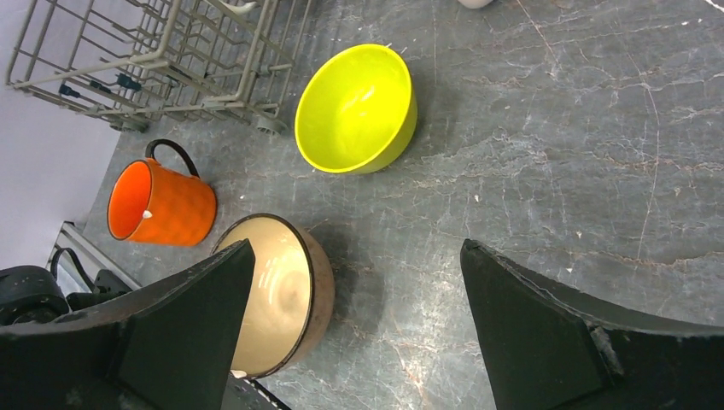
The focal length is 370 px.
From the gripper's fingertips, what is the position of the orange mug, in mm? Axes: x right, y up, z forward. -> (-204, 18, 232)
